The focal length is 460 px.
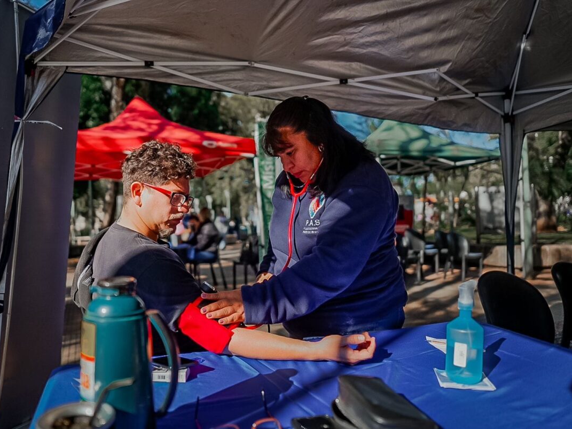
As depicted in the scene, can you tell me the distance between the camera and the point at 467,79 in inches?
159

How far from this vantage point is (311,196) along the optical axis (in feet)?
7.31

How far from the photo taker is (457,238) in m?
9.38

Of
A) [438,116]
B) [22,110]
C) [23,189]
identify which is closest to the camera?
[22,110]

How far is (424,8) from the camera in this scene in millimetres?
2988

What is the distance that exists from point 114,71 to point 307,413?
2.84m

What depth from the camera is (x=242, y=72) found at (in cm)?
364

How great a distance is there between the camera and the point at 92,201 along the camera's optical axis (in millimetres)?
14899

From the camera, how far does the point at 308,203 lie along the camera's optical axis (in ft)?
7.35

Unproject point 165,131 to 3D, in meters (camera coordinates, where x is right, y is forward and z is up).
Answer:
(-2.00, 7.52, 1.37)

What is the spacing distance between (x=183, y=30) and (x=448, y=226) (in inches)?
1039

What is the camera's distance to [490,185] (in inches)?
1033

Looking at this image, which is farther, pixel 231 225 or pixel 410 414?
pixel 231 225

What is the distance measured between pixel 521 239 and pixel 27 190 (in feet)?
30.7

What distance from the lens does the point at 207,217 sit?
28.6ft

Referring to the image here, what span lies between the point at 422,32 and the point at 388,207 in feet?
5.97

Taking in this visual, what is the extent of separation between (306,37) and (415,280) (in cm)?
733

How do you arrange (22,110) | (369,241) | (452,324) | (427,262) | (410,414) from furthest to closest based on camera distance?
1. (427,262)
2. (22,110)
3. (369,241)
4. (452,324)
5. (410,414)

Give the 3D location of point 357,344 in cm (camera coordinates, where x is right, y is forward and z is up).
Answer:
(26, 171, -49)

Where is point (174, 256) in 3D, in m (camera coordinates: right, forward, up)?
(-0.42, 1.72, -0.16)

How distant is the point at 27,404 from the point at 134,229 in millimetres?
2319

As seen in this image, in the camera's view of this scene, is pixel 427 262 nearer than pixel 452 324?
No
